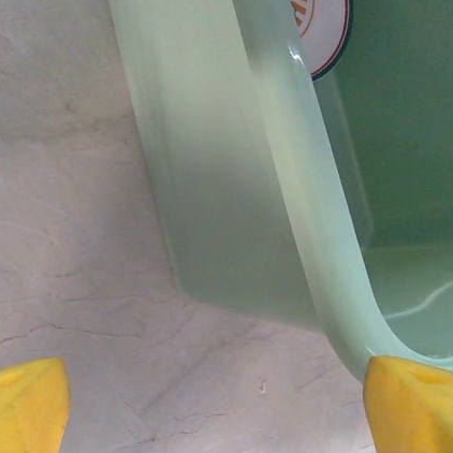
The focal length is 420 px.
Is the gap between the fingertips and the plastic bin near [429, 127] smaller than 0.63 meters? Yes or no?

yes

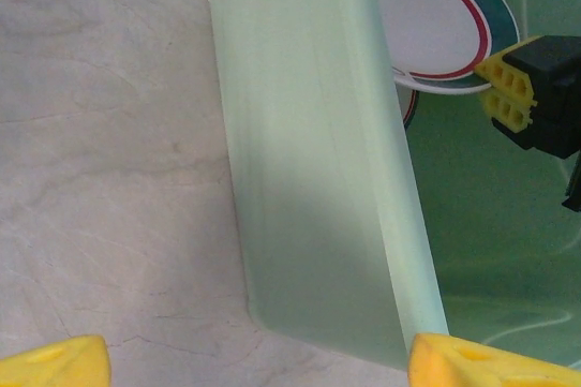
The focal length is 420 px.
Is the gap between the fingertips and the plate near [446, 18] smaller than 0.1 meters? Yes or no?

no

